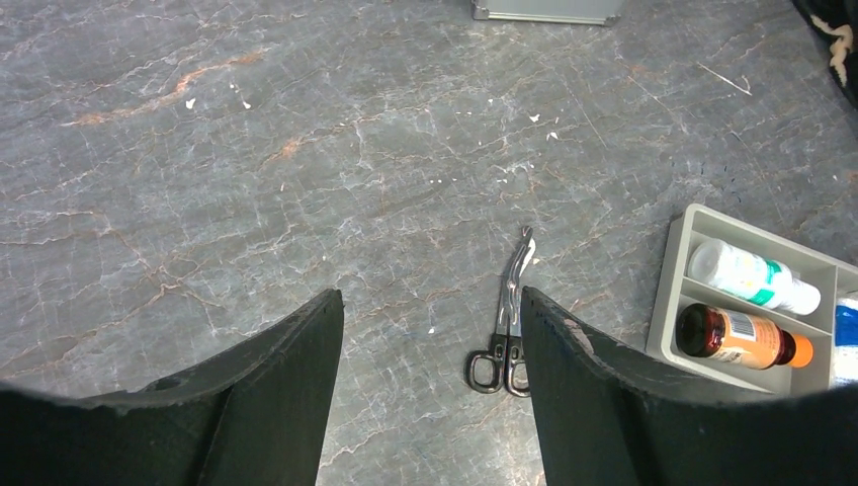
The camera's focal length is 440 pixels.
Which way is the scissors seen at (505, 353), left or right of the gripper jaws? Right!
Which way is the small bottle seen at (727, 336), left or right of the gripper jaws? Right!
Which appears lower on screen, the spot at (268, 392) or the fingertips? The spot at (268, 392) is lower in the shot.
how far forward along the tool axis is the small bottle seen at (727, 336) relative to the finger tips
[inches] Around 3.1 in to go.
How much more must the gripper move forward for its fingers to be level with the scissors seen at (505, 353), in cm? Roughly 7.7 cm.
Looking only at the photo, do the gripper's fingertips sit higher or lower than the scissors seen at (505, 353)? The gripper's fingertips are higher in the photo.
